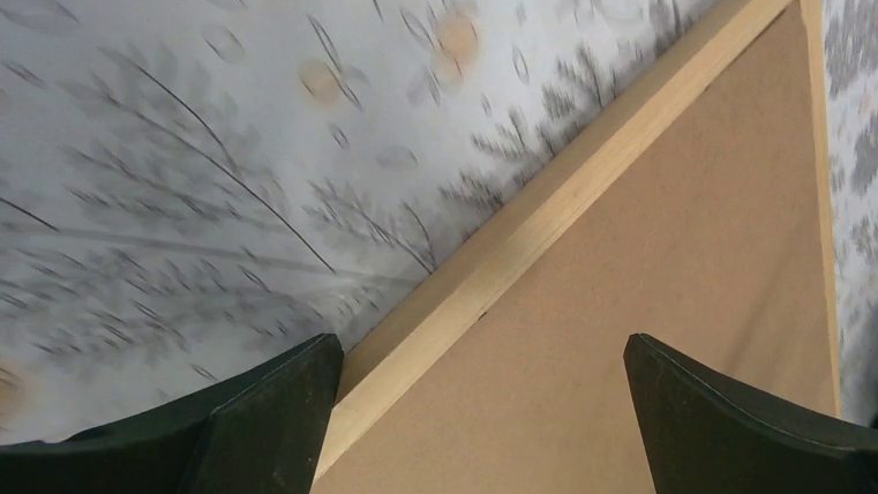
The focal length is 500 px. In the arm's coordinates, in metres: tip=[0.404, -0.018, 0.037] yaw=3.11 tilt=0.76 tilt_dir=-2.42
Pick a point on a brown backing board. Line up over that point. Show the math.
Brown backing board: pixel (497, 462)
Where the gripper would land: (457, 319)
Offset right in the image ≈ 0.021 m
Offset up in the image ≈ -0.074 m
Image right, in the arm's axes = (cos(yaw), sin(yaw)) = (cos(3.11), sin(3.11)) = (-1.000, 0.032)
Image up, in the arm's axes = (-sin(yaw), cos(yaw)) = (-0.032, -1.000)
Move = offset right * image right + offset up * image up = 0.021 * (-1.000, 0.032) + (-0.074) * (-0.032, -1.000) = (-0.019, 0.075) m
Target = tip + move = (0.404, -0.018) + (-0.019, 0.075) = (0.385, 0.057) m
Length of the move = sqrt((-0.019)^2 + 0.075^2) = 0.077 m
Lined up to begin with (within 0.02 m)? 0.077 >= 0.02, so no
